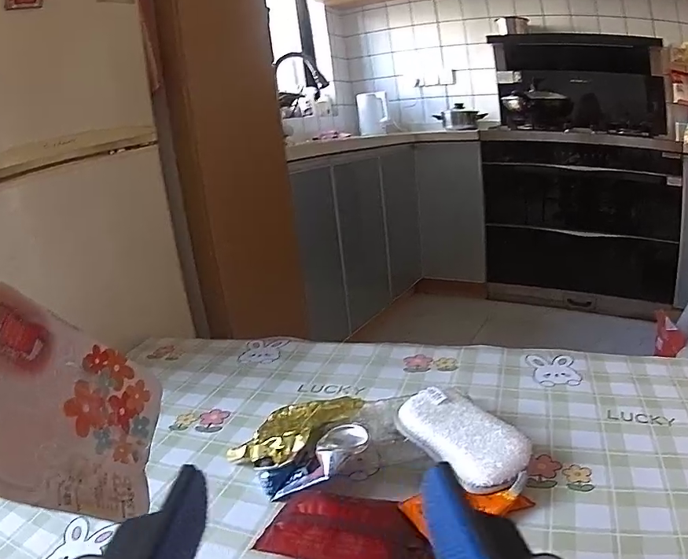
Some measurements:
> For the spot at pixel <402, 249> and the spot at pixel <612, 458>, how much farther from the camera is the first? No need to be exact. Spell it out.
one hundred seventy centimetres
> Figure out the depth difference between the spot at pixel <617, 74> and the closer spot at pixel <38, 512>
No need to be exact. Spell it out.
one hundred fifty-five centimetres
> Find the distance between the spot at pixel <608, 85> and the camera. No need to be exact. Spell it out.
two hundred one centimetres
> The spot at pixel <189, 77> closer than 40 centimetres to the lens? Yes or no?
no
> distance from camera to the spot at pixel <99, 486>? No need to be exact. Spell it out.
twenty-four centimetres
